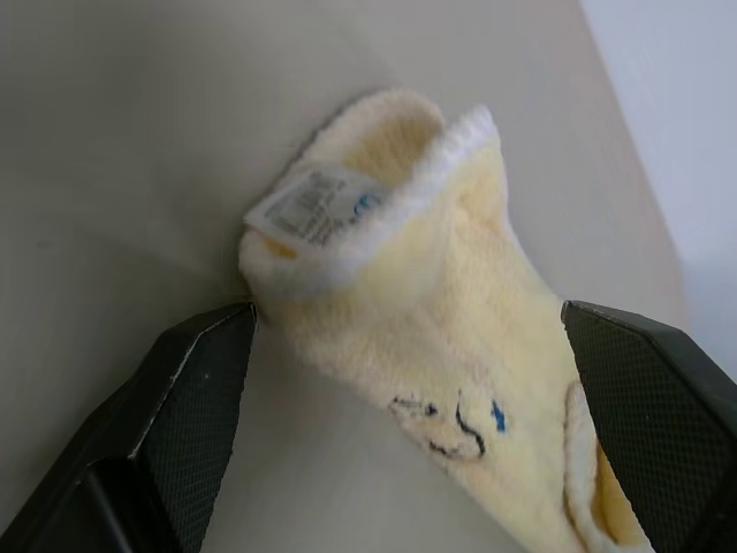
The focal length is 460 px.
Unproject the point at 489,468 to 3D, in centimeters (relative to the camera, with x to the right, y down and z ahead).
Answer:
(3.9, 6.1, 14.6)

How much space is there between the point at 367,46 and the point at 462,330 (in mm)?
94

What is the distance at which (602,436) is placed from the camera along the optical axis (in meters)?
0.086

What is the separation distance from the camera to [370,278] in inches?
3.43

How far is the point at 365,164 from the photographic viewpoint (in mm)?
123

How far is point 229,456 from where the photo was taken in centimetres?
8.6

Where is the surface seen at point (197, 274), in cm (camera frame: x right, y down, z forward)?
(-3.4, -0.1, 8.9)

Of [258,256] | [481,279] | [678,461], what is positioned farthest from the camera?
[481,279]

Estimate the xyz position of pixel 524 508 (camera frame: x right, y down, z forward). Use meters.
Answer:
(0.056, 0.083, 0.162)

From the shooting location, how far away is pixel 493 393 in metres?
0.151

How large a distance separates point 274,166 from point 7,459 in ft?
0.242

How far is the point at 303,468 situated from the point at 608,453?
0.202 ft

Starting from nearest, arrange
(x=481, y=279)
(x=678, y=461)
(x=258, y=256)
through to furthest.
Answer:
(x=678, y=461), (x=258, y=256), (x=481, y=279)

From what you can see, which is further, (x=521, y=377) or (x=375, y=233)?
(x=521, y=377)

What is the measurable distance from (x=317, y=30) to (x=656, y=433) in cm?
12.3

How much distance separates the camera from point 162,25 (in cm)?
8.9

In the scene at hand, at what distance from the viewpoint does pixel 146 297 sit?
3.26 inches

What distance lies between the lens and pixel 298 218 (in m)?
0.090

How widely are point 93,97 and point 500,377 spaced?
140 millimetres

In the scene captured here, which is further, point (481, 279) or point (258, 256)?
point (481, 279)

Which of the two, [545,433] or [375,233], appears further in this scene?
[545,433]

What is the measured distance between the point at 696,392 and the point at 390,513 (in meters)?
0.084

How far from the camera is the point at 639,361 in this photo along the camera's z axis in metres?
0.074
